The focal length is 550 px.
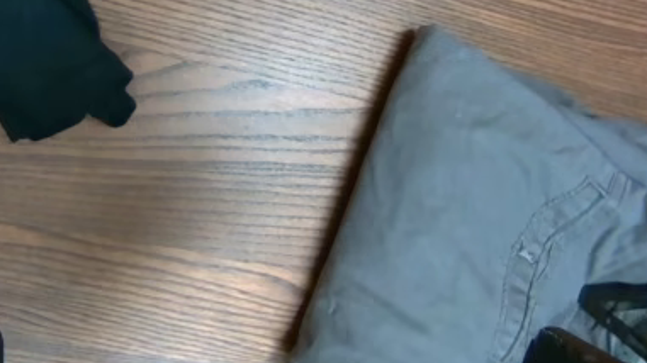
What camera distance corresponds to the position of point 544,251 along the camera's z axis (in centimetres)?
39.9

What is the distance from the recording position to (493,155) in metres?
0.37

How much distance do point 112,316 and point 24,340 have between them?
5.6 centimetres

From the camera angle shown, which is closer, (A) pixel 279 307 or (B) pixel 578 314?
(A) pixel 279 307

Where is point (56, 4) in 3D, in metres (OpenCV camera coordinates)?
(-0.150, -0.100, 0.291)

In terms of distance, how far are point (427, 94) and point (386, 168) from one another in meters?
0.05

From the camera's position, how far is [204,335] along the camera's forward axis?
1.197ft

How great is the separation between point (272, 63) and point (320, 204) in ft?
0.32

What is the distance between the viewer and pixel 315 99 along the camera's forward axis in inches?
14.31

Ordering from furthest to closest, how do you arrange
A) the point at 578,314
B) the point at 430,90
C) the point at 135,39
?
the point at 578,314 → the point at 430,90 → the point at 135,39

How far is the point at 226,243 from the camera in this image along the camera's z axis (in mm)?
361

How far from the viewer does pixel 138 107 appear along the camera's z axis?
1.097 feet

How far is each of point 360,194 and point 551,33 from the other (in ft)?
0.60

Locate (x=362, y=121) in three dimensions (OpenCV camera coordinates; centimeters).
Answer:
(2.5, -4.1, 37.4)

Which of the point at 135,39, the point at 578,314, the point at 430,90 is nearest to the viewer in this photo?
the point at 135,39

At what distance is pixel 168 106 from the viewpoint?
1.113ft

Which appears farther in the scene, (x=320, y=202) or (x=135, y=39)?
(x=320, y=202)

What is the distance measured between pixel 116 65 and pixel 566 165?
30.1 centimetres

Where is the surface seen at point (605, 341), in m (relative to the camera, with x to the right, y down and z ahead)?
(0.201, 0.115, 0.424)

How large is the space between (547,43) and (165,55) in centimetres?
26.6

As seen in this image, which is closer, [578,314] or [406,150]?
[406,150]

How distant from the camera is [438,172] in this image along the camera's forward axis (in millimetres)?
365

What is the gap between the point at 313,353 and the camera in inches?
14.14
